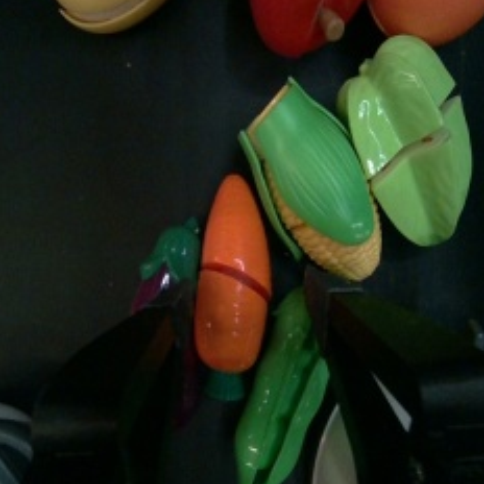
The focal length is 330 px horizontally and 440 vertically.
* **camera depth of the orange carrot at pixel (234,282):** 15.0 centimetres
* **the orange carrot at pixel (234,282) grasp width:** 3.3 centimetres
